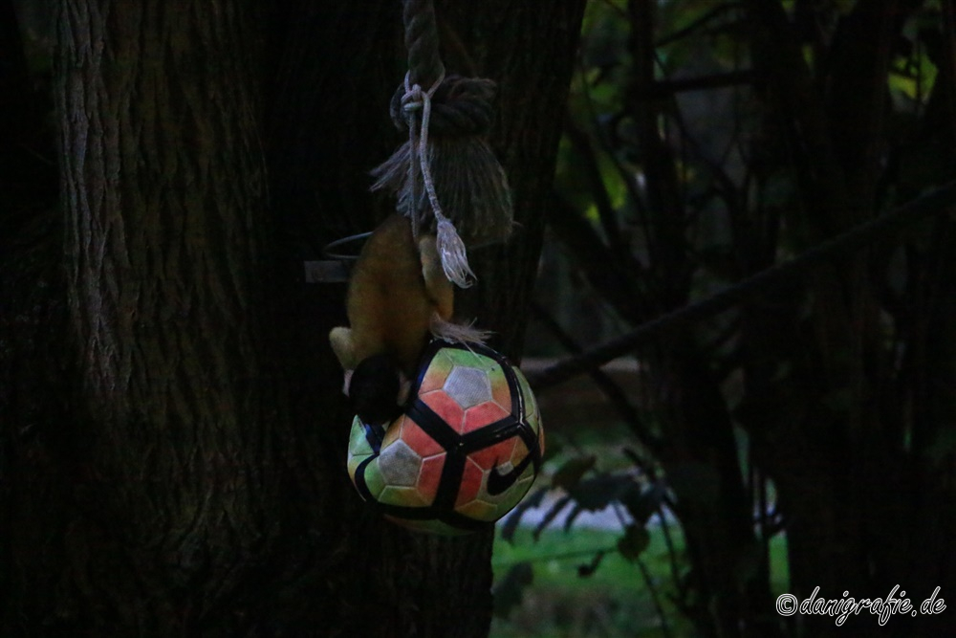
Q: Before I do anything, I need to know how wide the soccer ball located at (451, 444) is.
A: 0.21 meters
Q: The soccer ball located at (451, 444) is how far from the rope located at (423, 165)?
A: 0.31 meters
